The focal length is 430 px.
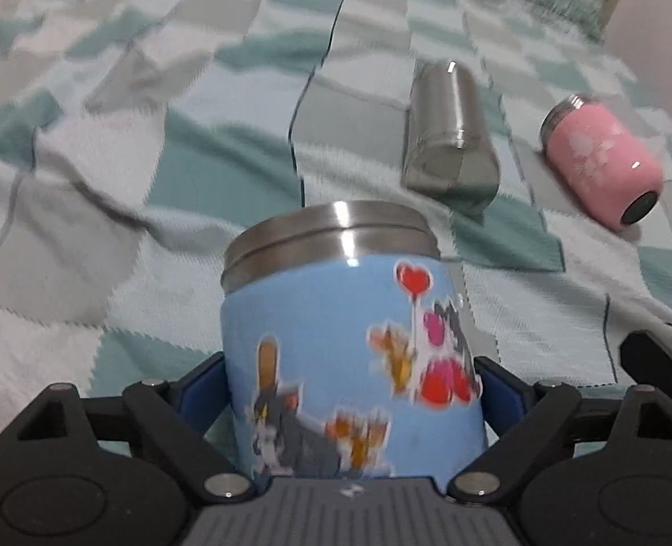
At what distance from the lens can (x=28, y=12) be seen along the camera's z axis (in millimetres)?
397

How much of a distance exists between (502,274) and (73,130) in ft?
1.026

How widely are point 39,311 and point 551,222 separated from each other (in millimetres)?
347

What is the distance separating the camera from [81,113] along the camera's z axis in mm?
273

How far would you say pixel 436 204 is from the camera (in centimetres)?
27.0

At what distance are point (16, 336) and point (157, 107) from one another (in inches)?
7.91

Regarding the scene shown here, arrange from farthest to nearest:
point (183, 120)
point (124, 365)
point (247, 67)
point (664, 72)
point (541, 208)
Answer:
point (664, 72) → point (247, 67) → point (541, 208) → point (183, 120) → point (124, 365)

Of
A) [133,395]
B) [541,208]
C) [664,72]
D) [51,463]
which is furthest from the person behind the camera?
[664,72]

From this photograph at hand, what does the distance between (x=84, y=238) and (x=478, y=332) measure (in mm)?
222

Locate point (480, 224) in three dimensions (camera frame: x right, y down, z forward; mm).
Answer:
(97, -32, 274)

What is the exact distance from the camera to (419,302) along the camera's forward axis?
0.112 meters

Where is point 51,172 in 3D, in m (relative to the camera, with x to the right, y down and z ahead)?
(-0.185, -0.062, 0.226)

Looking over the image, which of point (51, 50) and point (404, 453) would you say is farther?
point (51, 50)

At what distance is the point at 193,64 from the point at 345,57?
0.518ft

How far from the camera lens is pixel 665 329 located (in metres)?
0.231

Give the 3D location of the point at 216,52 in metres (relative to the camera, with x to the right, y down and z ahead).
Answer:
(-0.114, -0.205, 0.354)

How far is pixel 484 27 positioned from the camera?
0.606m

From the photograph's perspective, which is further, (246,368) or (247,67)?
(247,67)

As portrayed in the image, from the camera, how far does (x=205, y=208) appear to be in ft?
0.795

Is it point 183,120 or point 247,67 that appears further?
point 247,67

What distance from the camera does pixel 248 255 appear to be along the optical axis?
4.77 inches

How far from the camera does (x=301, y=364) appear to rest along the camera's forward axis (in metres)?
0.105

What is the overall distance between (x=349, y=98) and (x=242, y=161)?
13.9 cm
